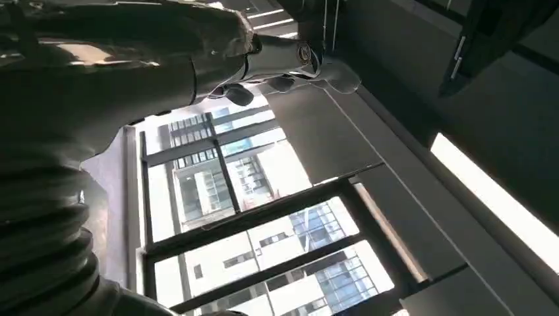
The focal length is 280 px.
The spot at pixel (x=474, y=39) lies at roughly 64cm from the camera.
